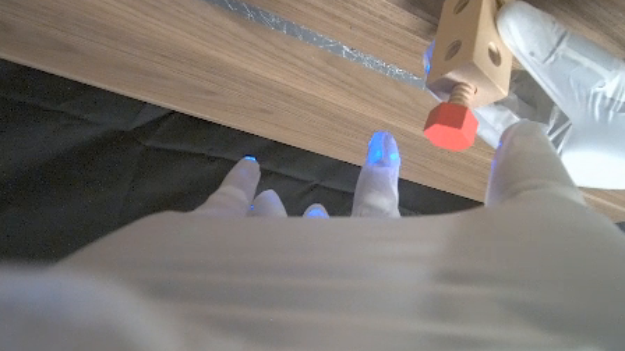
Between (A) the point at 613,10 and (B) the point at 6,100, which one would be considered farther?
(B) the point at 6,100

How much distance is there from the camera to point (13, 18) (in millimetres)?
380

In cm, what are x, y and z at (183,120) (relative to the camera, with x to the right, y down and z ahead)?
(-20.1, -8.0, 52.2)

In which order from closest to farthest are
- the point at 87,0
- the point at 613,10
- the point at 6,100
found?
the point at 613,10 < the point at 87,0 < the point at 6,100

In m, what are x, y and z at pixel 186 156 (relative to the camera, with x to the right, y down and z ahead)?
(-0.195, -0.026, 0.514)

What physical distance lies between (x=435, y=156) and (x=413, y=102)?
0.168 meters

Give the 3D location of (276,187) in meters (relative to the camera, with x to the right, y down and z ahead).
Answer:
(-0.059, 0.020, 0.551)

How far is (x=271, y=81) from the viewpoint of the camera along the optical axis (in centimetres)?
40.7

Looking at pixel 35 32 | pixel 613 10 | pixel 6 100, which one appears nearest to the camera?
pixel 613 10

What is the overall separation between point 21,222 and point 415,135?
1.759ft

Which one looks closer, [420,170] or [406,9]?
[406,9]

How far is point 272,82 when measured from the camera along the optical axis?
0.409 metres

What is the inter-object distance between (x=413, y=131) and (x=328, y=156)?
183mm

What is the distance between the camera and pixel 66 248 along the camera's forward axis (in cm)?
43.8

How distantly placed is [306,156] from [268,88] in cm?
18.0

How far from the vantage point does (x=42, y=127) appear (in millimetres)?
463

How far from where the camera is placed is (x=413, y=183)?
657 mm

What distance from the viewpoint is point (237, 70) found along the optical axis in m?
0.397

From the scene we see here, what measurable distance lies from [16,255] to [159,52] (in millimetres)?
292

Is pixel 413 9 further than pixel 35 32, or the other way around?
pixel 35 32

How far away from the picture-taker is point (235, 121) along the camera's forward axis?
0.520 meters

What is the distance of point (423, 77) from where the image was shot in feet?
1.152

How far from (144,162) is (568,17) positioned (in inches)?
21.25
